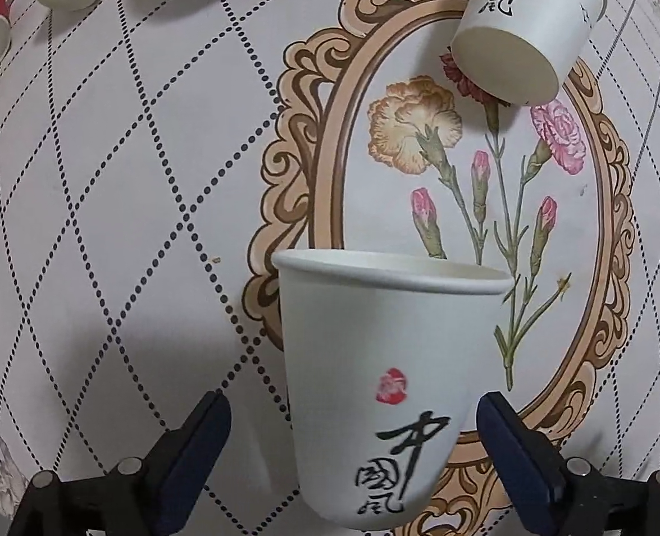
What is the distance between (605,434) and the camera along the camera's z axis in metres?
0.149

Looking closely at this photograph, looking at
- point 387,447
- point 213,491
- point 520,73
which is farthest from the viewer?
point 213,491

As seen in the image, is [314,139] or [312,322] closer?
[312,322]

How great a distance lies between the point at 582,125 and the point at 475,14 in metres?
0.100

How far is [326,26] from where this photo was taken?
0.147m

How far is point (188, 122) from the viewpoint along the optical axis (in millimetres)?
142

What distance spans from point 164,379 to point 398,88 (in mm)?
173

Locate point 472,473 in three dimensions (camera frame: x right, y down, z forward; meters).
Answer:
(0.073, 0.105, 0.144)

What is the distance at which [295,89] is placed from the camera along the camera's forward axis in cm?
14.5

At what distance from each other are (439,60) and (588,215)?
11.7 cm

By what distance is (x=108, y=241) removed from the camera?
5.47 inches

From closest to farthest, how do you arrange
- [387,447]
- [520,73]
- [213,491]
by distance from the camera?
[387,447] < [520,73] < [213,491]

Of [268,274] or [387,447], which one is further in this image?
[268,274]

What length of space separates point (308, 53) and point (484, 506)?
0.256 metres

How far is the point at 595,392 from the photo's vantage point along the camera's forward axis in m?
0.149

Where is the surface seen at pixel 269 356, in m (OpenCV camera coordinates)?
(-0.026, 0.037, 0.141)

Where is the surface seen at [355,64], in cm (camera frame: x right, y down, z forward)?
(1.1, -9.9, 14.6)

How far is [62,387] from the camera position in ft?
0.443

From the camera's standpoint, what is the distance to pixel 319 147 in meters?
0.145

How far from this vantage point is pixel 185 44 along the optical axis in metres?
0.143

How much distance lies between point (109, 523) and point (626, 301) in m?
0.252

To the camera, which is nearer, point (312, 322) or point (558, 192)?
point (312, 322)

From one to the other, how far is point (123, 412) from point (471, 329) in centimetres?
15.9
